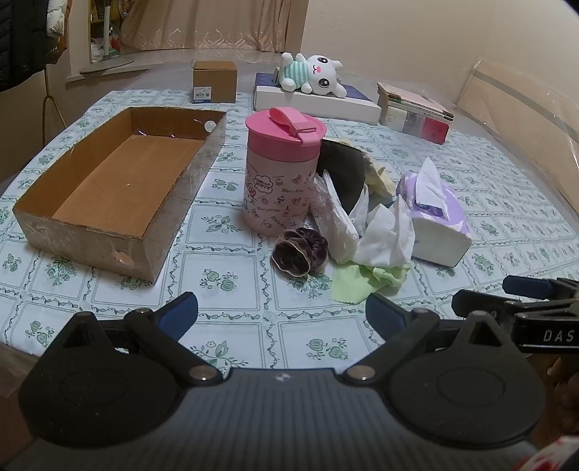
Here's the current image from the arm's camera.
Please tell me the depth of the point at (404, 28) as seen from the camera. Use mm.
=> 1191 mm
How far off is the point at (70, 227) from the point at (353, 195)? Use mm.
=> 333 mm
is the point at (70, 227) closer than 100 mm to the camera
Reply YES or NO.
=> NO
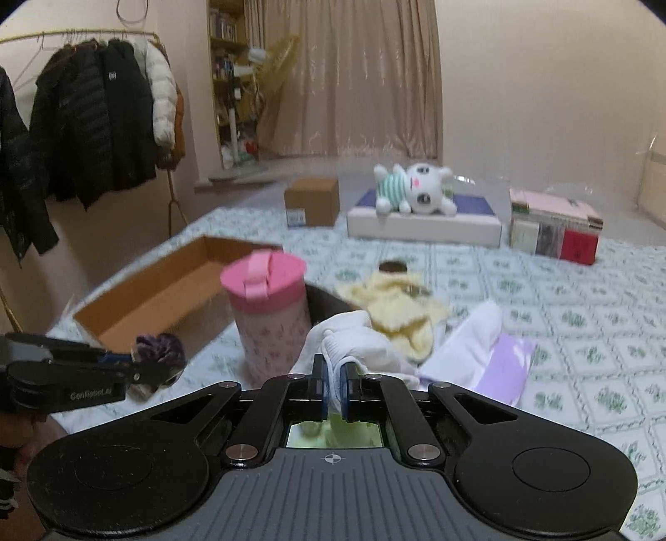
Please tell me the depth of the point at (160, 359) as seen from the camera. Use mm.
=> 228 mm
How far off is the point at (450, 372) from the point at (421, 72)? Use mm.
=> 2139 mm
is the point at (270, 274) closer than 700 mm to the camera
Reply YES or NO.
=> YES
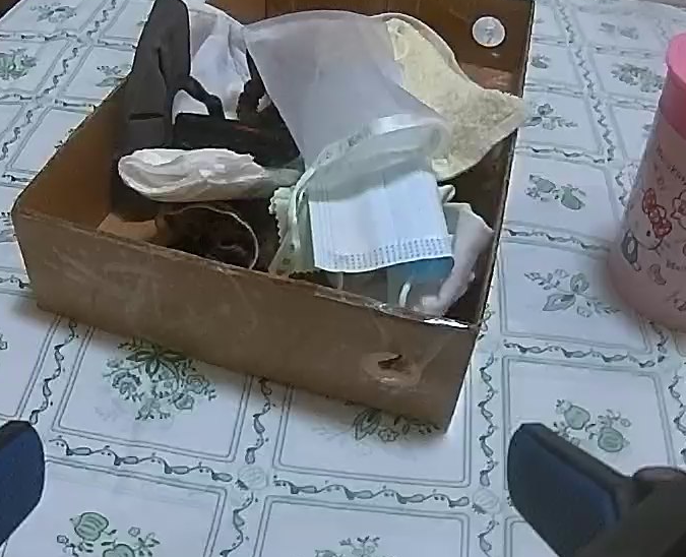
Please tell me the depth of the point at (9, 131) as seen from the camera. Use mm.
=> 466 mm
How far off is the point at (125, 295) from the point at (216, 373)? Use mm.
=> 56 mm
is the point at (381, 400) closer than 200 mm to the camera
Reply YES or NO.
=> NO
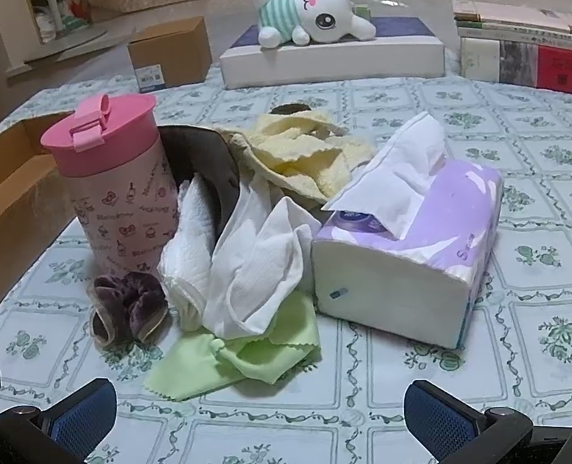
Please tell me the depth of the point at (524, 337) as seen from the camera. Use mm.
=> 257 mm
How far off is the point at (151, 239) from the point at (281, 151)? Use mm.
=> 120 mm
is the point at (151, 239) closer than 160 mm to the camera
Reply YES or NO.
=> NO
